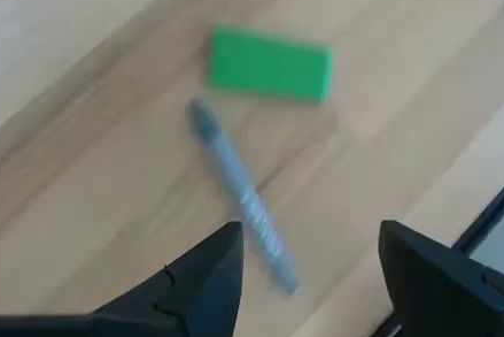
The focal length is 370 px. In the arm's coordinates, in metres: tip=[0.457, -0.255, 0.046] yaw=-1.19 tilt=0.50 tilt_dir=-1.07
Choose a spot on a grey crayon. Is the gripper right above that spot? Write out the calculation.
Grey crayon: at (224, 158)
Going straight down, the gripper lands at: (251, 194)
Offset right in the image: about -0.011 m
Offset up in the image: about 0.016 m
Image right, in the arm's axes = (cos(yaw), sin(yaw)) = (cos(-1.19), sin(-1.19)) = (0.372, -0.928)
Image up, in the arm's axes = (-sin(yaw), cos(yaw)) = (0.928, 0.372)
Move = offset right * image right + offset up * image up = -0.011 * (0.372, -0.928) + 0.016 * (0.928, 0.372) = (0.011, 0.016) m
Target = tip + move = (0.457, -0.255) + (0.011, 0.016) = (0.468, -0.239) m
Distance to move = sqrt(0.011^2 + 0.016^2) = 0.019 m
Lined up (within 0.02 m)? 0.019 < 0.02, so yes
